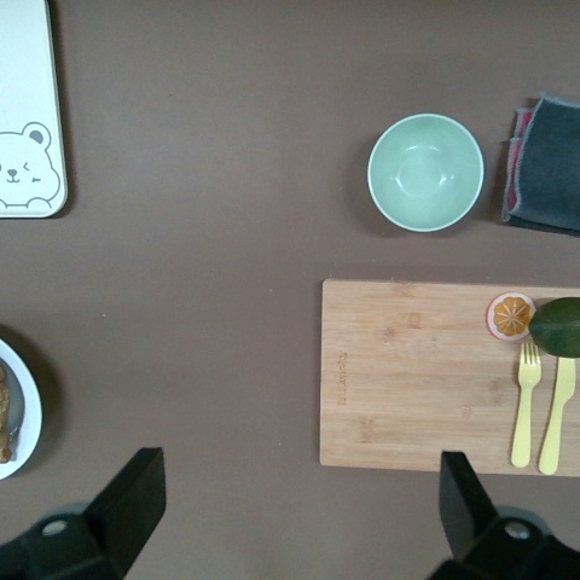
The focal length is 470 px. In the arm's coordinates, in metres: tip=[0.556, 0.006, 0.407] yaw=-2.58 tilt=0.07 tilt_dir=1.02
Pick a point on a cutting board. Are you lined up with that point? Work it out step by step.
Cutting board: at (419, 383)
Spot straight below the gripper: (346, 292)
Offset right in the image: about 0.087 m
Offset up in the image: about -0.113 m
Image right, in the arm's axes = (cos(yaw), sin(yaw)) = (cos(-2.58), sin(-2.58)) = (-0.846, -0.533)
Image up, in the arm's axes = (-sin(yaw), cos(yaw)) = (0.533, -0.846)
Move = offset right * image right + offset up * image up = 0.087 * (-0.846, -0.533) + (-0.113) * (0.533, -0.846) = (-0.134, 0.049) m
Target = tip + move = (0.556, 0.006) + (-0.134, 0.049) = (0.422, 0.055) m
Distance to move = sqrt((-0.134)^2 + 0.049^2) = 0.143 m
Lined up (within 0.02 m)? 0.143 >= 0.02, so no
